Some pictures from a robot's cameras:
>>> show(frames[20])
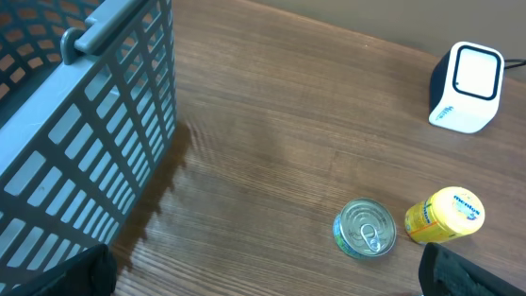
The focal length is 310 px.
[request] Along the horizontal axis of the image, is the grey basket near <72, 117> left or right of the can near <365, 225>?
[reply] left
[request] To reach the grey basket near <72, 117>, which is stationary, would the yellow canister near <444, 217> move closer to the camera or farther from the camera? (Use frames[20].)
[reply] closer
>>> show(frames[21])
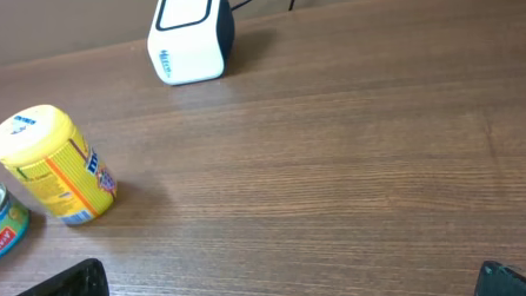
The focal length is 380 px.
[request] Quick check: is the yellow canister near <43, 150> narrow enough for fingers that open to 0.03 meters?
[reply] no
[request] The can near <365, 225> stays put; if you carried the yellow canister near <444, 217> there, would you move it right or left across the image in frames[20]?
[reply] left
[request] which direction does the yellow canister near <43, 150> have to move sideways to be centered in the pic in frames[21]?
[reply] right
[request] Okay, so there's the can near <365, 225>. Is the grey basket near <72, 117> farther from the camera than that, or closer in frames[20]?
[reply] closer
